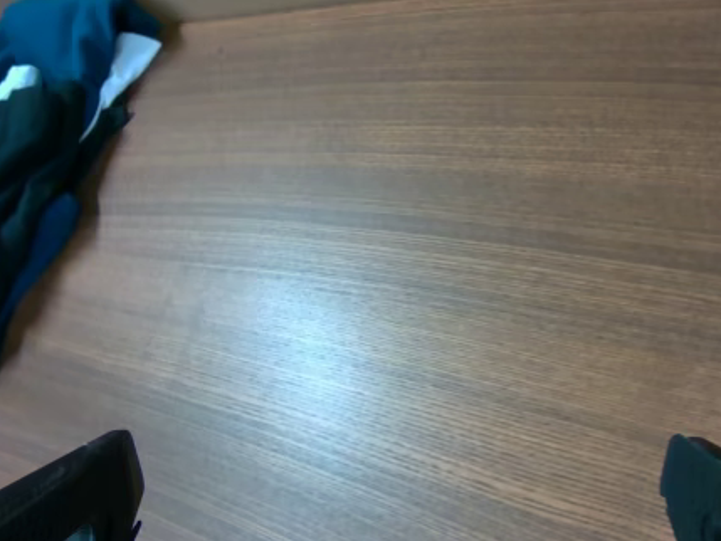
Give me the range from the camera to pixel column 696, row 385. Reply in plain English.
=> Depth: 10.6 in.
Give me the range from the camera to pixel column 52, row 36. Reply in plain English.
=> Depth: 24.1 in.
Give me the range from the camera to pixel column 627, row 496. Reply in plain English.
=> Depth: 10.5 in.
